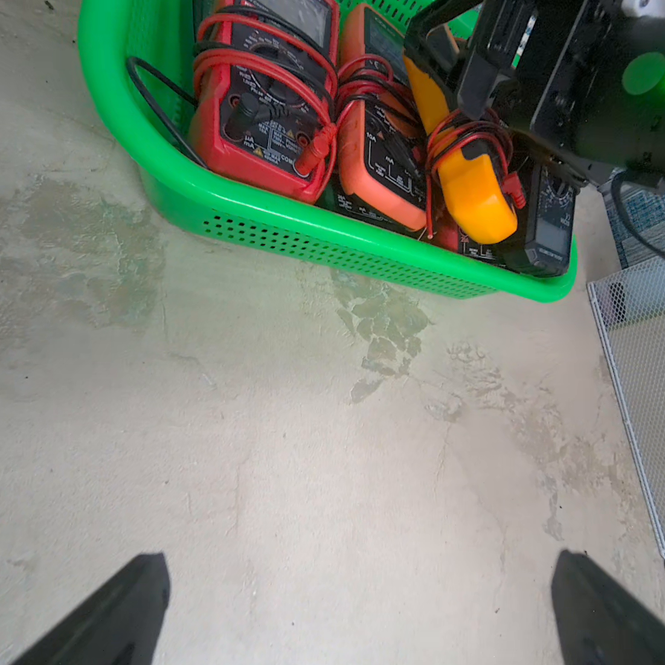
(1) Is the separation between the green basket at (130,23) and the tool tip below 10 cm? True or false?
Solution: False
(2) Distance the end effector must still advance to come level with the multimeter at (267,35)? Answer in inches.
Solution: 8.9 in
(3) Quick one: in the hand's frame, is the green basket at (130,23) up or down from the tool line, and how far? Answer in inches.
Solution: 5.0 in up
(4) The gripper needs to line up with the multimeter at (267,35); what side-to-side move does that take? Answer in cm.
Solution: 5.5 cm to the left
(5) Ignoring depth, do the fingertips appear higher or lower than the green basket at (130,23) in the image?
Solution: Lower
